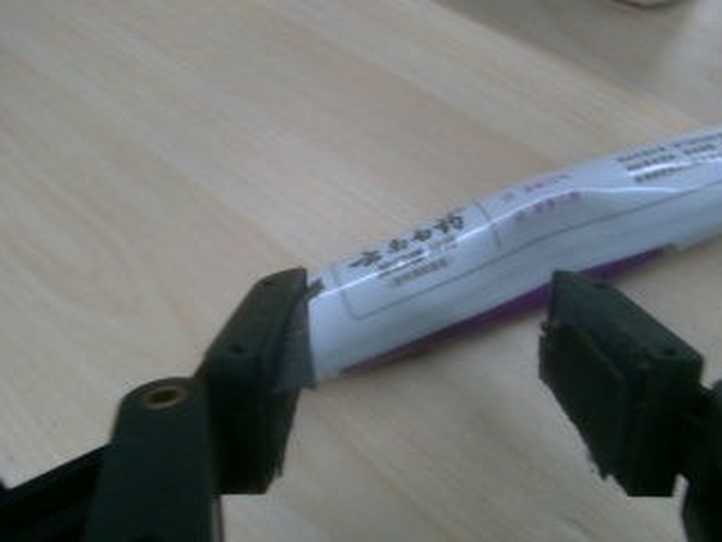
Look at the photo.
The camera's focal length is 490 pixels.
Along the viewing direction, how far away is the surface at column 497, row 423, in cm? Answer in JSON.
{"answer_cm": 14}
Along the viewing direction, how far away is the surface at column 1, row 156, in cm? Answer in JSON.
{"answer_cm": 20}
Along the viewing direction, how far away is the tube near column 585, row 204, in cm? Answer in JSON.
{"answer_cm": 14}
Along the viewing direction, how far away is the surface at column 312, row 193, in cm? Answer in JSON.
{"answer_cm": 18}
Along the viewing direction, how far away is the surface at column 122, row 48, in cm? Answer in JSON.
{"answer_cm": 22}
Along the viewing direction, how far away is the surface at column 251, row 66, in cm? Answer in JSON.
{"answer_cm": 21}
